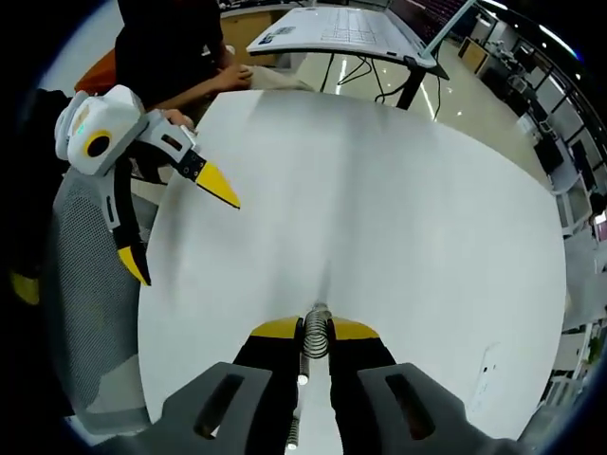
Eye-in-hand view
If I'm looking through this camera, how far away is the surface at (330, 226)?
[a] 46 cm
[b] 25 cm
b
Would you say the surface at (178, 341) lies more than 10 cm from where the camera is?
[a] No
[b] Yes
b
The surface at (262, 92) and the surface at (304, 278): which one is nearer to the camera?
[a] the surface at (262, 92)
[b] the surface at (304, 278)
b
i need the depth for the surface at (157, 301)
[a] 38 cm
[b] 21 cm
b
